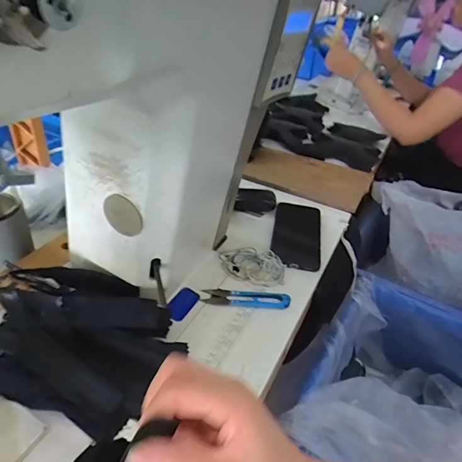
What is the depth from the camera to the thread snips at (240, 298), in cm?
51.5
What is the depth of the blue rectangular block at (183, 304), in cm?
50.2
